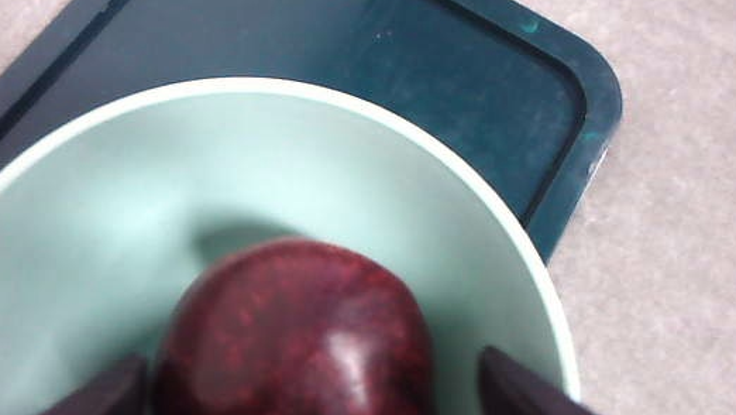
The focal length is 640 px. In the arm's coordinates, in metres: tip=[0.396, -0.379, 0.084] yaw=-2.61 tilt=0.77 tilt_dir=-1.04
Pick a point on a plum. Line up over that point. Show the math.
Plum: pixel (292, 403)
Where the gripper would land: (320, 368)
Error right in the picture ≈ -0.005 m
Error up in the picture ≈ -0.009 m
Picture right, in the arm's axes = (cos(yaw), sin(yaw)) = (cos(-2.61), sin(-2.61)) = (-0.862, -0.507)
Picture up, in the arm's axes = (-sin(yaw), cos(yaw)) = (0.507, -0.862)
Move = error right × picture right + error up × picture up = -0.005 × (-0.862, -0.507) + (-0.009) × (0.507, -0.862) = (0.000, 0.010) m
Target = tip + move = (0.396, -0.379) + (0.000, 0.010) = (0.396, -0.369) m
Distance to move = √(0.000² + 0.010²) = 0.010 m
Lined up before moving (within 0.02 m)? 0.010 < 0.02, so yes
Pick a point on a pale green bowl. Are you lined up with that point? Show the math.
Pale green bowl: pixel (38, 242)
Where the gripper would land: (320, 368)
Error right in the picture ≈ -0.062 m
Error up in the picture ≈ 0.029 m
Picture right, in the arm's axes = (cos(yaw), sin(yaw)) = (cos(-2.61), sin(-2.61)) = (-0.862, -0.507)
Picture up, in the arm's axes = (-sin(yaw), cos(yaw)) = (0.507, -0.862)
Move = error right × picture right + error up × picture up = -0.062 × (-0.862, -0.507) + 0.029 × (0.507, -0.862) = (0.068, 0.006) m
Target = tip + move = (0.396, -0.379) + (0.068, 0.006) = (0.464, -0.373) m
Distance to move = √(0.068² + 0.006²) = 0.068 m
Lined up (within 0.02 m)? 0.068 ≥ 0.02, so no
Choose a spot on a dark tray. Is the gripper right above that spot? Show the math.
Dark tray: pixel (275, 3)
Where the gripper would land: (320, 368)
Error right in the picture ≈ -0.014 m
Error up in the picture ≈ 0.126 m
Picture right, in the arm's axes = (cos(yaw), sin(yaw)) = (cos(-2.61), sin(-2.61)) = (-0.862, -0.507)
Picture up, in the arm's axes = (-sin(yaw), cos(yaw)) = (0.507, -0.862)
Move = error right × picture right + error up × picture up = -0.014 × (-0.862, -0.507) + 0.126 × (0.507, -0.862) = (0.076, -0.102) m
Target = tip + move = (0.396, -0.379) + (0.076, -0.102) = (0.472, -0.481) m
Distance to move = √(0.076² + (-0.102)²) = 0.127 m
Lined up (within 0.02 m)? 0.127 ≥ 0.02, so no
